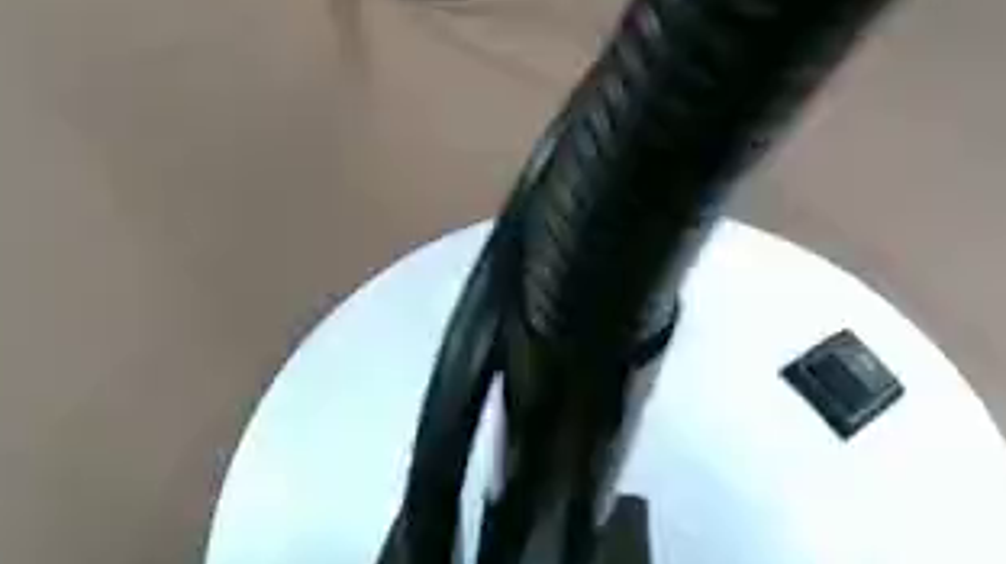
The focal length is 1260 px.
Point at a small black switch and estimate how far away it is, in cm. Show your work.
Location: (849, 388)
Endpoints: (814, 349), (876, 415)
Apparent size = √((876 − 814)² + (415 − 349)²) = 91 px
True size ≈ 1.6 cm
Depth = focal length × true size / apparent size = 1260 × 1.6 / 91 = 22.2 cm
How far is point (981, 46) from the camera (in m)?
0.297
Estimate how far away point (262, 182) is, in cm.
24.5
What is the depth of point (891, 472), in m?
0.218
